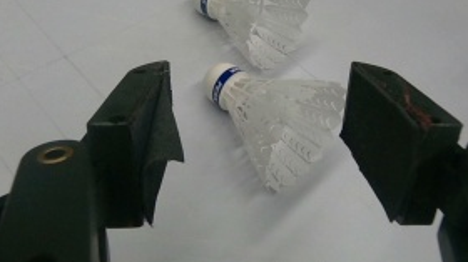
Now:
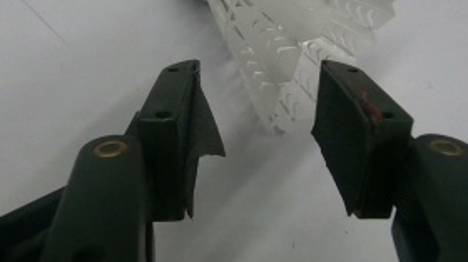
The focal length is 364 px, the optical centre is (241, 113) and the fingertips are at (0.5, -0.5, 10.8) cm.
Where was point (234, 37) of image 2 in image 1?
[244, 127]
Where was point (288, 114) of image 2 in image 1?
[277, 181]
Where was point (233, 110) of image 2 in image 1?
[239, 178]
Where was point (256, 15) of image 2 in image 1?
[260, 112]
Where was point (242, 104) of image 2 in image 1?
[247, 173]
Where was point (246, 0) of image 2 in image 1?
[253, 106]
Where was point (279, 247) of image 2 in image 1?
out of view
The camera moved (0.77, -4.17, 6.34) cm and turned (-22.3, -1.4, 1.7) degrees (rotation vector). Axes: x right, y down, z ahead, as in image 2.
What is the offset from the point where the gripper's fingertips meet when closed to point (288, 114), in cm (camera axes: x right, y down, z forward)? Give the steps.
Match in image 1: (277, 181)
Lens distortion: small
Corrected for the turn = (277, 181) rotated by (22.3, 1.4, -1.7) degrees = (286, 36)
Shift in y = 36 - 114 = -78 px
Pixels from centre = 36 - 113 = -77 px
Depth = (focal length × move down - pixels from centre × move ahead) / shift = (364 × (-4.17) - (-77) × 6.34) / (-78) = (-1517.88 - (-488.18)) / (-78) = -1029.7 / (-78) = 13.2 cm
Right of the camera = (x - centre x) × depth / focal length = (288 - 241) × 13.2 / 364 = 1.7 cm
Down from the camera = (y - centre y) × depth / focal length = (114 - 113) × 13.2 / 364 = 0.0 cm
From the fingertips = (right, down, depth) - fingertips = (1.7, 0.0, 13.2) - (0.5, -0.5, 10.8) = (1.2, 0.5, 2.4) cm
Would closing now pinch that exact spot? no
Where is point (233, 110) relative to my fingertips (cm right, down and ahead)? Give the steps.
Match in image 1: (239, 178)
Lens distortion: small
Corrected for the turn = (239, 178) rotated by (22.3, 1.4, -1.7) degrees = (248, 34)
Shift in y = 34 - 110 = -76 px
Pixels from centre = 34 - 113 = -79 px
Depth = (focal length × move down - pixels from centre × move ahead) / shift = (364 × (-4.17) - (-79) × 6.34) / (-76) = (-1517.88 - (-500.86)) / (-76) = -1017.02 / (-76) = 13.4 cm
Right of the camera = (x - centre x) × depth / focal length = (233 - 241) × 13.4 / 364 = -0.3 cm
Down from the camera = (y - centre y) × depth / focal length = (110 - 113) × 13.4 / 364 = -0.1 cm
From the fingertips = (right, down, depth) - fingertips = (-0.3, -0.1, 13.4) - (0.5, -0.5, 10.8) = (-0.8, 0.4, 2.6) cm
Would closing now pinch that exact spot? no
